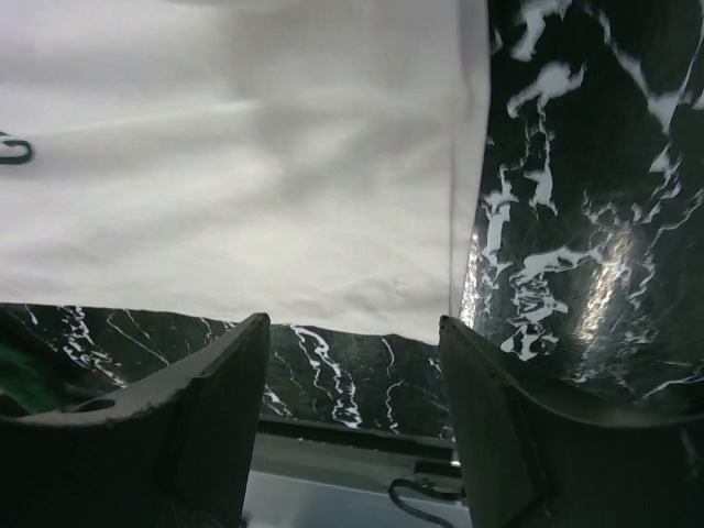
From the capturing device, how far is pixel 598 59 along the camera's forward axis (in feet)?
0.402

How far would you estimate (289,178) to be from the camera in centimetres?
17.7

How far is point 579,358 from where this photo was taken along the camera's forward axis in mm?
228

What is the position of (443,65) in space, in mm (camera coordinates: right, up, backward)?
(27, 63, -132)

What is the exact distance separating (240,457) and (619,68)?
0.501ft

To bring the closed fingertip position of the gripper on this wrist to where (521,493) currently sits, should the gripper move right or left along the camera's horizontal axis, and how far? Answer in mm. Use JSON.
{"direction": "right", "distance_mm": 31}

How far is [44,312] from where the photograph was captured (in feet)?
1.048

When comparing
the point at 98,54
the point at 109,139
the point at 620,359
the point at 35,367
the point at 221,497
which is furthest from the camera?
the point at 35,367

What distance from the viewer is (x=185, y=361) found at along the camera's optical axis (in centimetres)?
10.2

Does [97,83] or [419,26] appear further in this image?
[97,83]

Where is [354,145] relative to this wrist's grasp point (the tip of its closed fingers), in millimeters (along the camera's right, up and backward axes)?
(1, 65, -11)

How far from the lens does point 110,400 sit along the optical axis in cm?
7.8

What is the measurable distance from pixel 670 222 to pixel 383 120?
112 millimetres

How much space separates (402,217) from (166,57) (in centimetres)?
10.5

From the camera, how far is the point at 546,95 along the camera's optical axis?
0.435 feet

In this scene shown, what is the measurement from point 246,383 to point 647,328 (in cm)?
18.6

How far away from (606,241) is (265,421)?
32.7cm

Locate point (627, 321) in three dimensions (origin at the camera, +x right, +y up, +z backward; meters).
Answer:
(0.127, -0.025, -0.200)

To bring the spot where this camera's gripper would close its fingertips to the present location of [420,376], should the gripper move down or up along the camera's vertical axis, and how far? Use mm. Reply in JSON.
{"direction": "down", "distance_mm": 50}

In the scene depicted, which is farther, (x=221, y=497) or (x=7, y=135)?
(x=7, y=135)

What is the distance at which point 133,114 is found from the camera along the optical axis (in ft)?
0.556

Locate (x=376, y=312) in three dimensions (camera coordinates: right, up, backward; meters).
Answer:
(0.011, -0.023, -0.225)

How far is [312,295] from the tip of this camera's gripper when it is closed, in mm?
83

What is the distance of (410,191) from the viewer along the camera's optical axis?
6.68 inches

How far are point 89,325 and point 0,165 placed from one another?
157 mm

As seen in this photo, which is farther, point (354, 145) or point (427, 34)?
point (354, 145)

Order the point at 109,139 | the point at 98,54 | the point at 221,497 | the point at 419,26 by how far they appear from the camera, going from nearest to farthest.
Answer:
the point at 221,497
the point at 419,26
the point at 98,54
the point at 109,139
